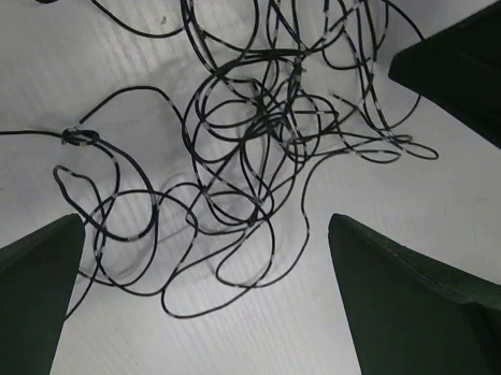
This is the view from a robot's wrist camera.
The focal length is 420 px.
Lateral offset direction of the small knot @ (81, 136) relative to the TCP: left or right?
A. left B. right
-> A.
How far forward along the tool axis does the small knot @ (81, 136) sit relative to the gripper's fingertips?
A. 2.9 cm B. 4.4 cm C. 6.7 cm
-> B.
